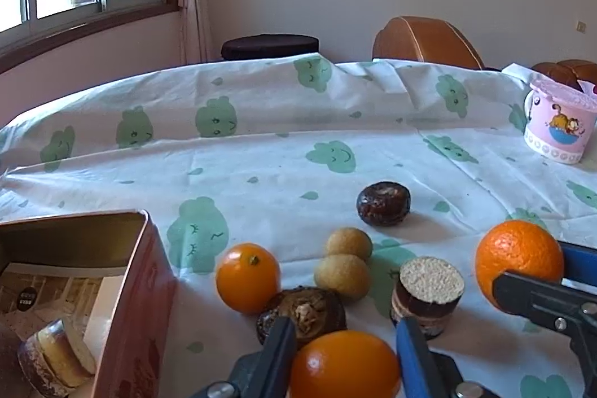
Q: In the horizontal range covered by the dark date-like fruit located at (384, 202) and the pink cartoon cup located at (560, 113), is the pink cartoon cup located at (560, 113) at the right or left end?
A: right
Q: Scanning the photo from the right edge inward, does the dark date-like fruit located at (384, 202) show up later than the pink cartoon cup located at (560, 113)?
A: yes
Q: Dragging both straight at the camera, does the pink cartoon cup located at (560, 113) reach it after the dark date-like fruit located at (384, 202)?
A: yes
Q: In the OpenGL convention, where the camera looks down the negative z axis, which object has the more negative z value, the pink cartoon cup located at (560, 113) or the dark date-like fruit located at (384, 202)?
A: the pink cartoon cup
